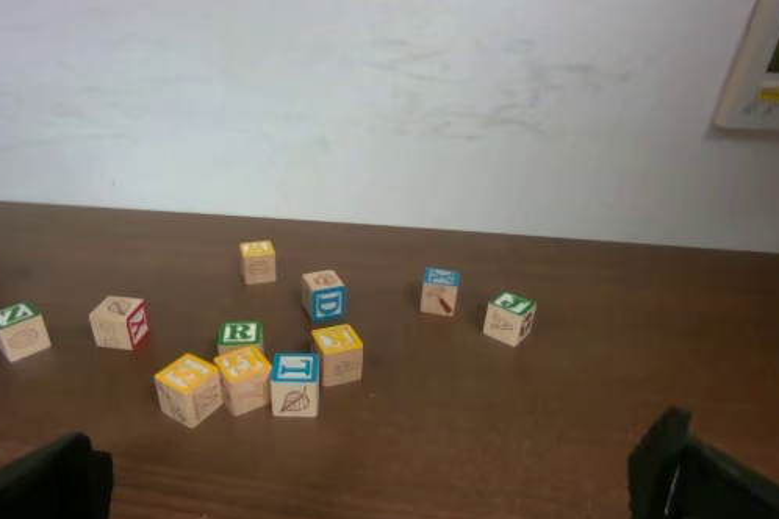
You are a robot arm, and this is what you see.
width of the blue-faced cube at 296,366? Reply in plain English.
I'd put it at 1.2in.

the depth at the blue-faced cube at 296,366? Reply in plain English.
Estimated at 13.4in.

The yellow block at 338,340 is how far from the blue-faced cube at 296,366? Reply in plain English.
That's roughly 1.7in.

